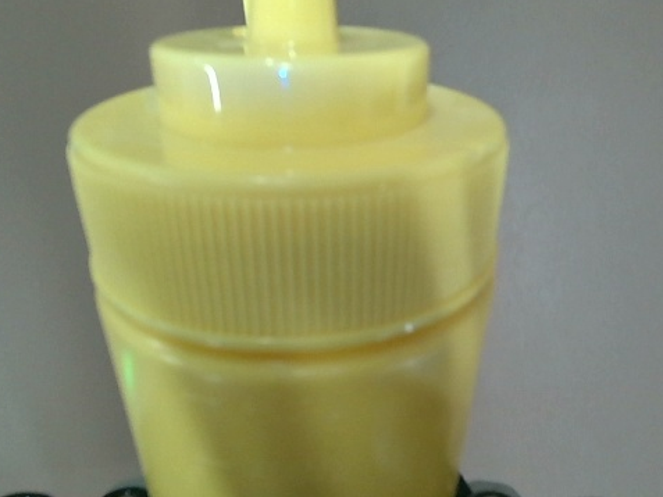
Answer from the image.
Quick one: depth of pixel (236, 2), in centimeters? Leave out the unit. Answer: 39.7
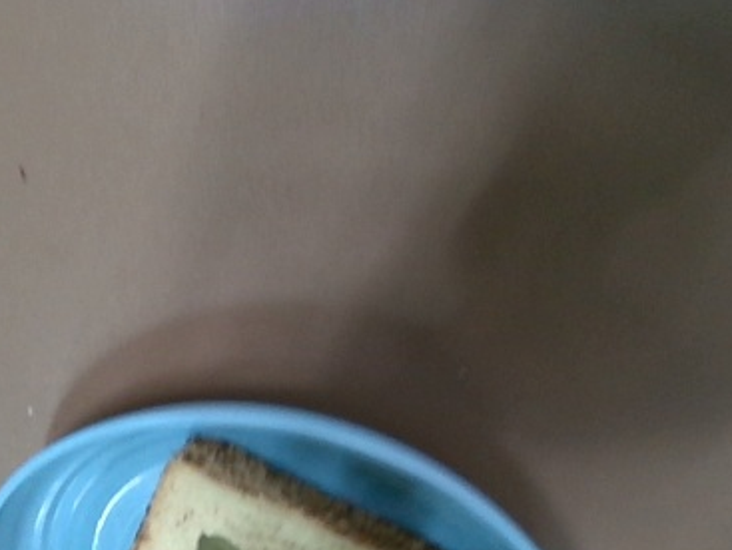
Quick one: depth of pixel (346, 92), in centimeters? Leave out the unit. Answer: 18.1
